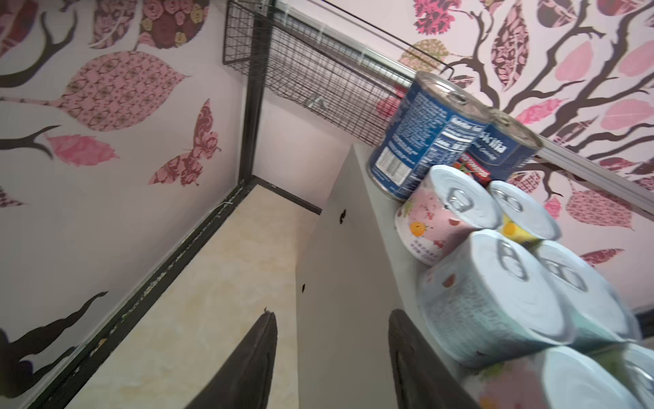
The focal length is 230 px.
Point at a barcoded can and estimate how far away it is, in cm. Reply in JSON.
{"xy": [441, 118], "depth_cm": 20.4}
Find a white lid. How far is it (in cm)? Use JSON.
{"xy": [466, 199], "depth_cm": 20.4}
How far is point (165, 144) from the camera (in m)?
0.38
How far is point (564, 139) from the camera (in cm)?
46.6
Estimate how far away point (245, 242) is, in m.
0.56
